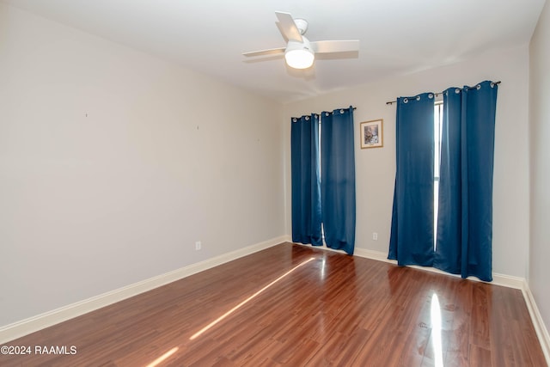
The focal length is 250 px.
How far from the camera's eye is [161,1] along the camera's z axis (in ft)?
6.76

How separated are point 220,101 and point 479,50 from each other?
329 cm

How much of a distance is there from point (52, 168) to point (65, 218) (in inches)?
18.6

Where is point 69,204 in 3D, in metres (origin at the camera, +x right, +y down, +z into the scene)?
(-1.94, 0.20, 2.39)

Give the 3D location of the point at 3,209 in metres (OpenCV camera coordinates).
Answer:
(-2.21, 0.21, 2.06)

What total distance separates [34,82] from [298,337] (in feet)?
10.3

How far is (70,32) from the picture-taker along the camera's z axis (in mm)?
2395

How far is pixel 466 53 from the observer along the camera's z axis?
2.96m

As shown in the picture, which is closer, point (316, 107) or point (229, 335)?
point (229, 335)

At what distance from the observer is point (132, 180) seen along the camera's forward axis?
9.33 feet

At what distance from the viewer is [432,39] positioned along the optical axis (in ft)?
8.66

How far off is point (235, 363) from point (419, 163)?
10.6 feet

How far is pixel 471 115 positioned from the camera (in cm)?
306

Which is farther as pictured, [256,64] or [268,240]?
[268,240]

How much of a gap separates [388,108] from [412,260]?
2.24 metres

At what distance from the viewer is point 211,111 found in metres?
3.69

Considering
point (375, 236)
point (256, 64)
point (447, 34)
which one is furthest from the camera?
point (375, 236)

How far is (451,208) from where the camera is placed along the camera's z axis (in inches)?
125

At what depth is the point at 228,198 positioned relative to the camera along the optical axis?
3949 mm

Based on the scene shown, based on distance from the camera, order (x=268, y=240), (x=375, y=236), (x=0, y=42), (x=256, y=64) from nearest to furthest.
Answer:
(x=0, y=42), (x=256, y=64), (x=375, y=236), (x=268, y=240)

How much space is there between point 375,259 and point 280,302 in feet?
6.46

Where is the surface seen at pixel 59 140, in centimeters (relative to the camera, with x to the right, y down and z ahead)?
(-199, -40, 234)
